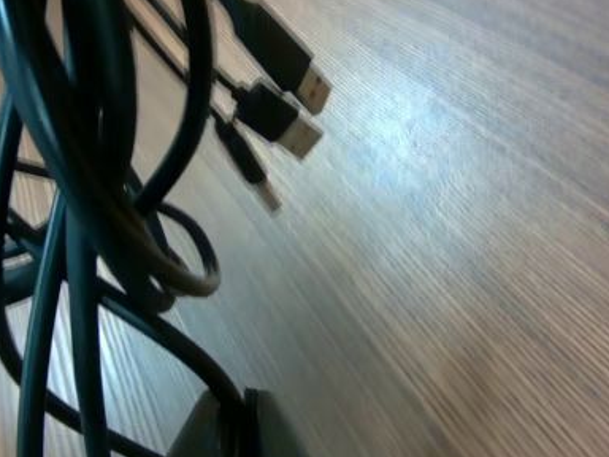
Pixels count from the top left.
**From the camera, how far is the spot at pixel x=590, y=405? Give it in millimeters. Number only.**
202

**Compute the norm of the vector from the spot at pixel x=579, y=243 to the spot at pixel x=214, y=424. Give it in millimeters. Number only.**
197

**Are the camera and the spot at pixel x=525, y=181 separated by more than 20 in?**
No.

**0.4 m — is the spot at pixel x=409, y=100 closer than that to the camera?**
Yes.

